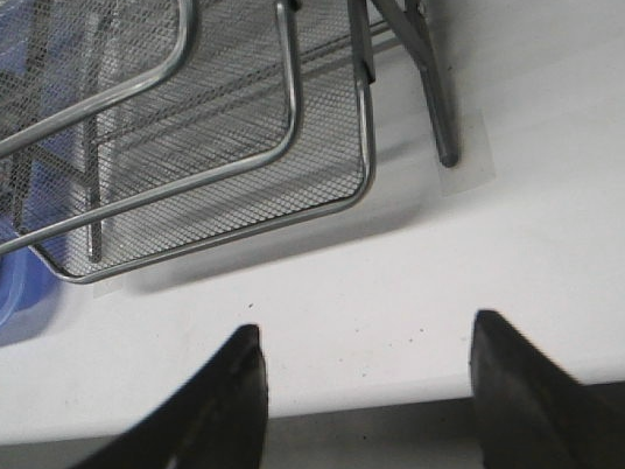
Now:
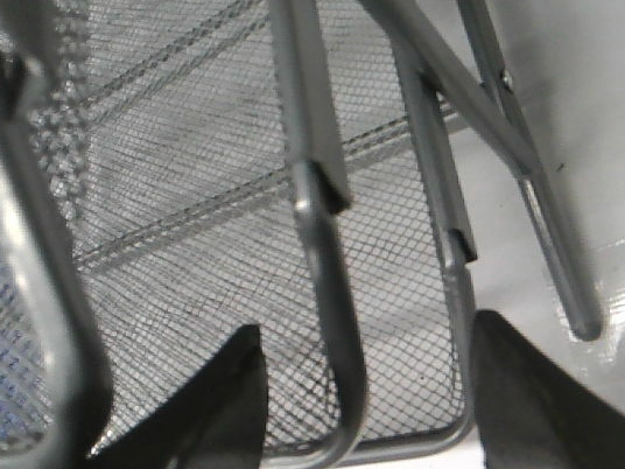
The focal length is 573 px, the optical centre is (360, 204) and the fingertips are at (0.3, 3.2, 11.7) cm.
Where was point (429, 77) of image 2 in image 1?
out of view
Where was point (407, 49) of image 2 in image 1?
out of view
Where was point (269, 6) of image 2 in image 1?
out of view
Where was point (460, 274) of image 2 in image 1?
[364, 90]
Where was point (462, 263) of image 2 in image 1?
[366, 83]
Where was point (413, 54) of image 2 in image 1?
out of view
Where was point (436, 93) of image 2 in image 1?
out of view
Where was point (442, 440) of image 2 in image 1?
[350, 199]
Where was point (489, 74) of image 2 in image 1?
[409, 4]
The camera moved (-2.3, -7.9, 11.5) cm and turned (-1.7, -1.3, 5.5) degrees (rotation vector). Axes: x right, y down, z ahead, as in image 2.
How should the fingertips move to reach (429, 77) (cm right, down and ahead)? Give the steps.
Match in image 1: out of view, so can't triangulate
Estimated depth ≈ 15.6 cm
Right of the camera = (x − centre x) × depth ÷ focal length = (429 − 360) × 15.6 ÷ 573 = 1.9 cm
Down from the camera = (y − centre y) × depth ÷ focal length = (77 − 204) × 15.6 ÷ 573 = -3.5 cm
From the fingertips = (right, down, depth) − fingertips = (1.9, -3.5, 15.6) − (0.3, 3.2, 11.7) = (1.6, -6.7, 3.9) cm
If I closed now, would that point be between the fingertips? no
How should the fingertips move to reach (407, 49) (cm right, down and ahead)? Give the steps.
Match in image 1: out of view, so can't triangulate
Estimated depth ≈ 14.5 cm
Right of the camera = (x − centre x) × depth ÷ focal length = (407 − 360) × 14.5 ÷ 573 = 1.2 cm
Down from the camera = (y − centre y) × depth ÷ focal length = (49 − 204) × 14.5 ÷ 573 = -3.9 cm
From the fingertips = (right, down, depth) − fingertips = (1.2, -3.9, 14.5) − (0.3, 3.2, 11.7) = (0.9, -7.1, 2.8) cm
If I closed now, would that point be between the fingertips? no
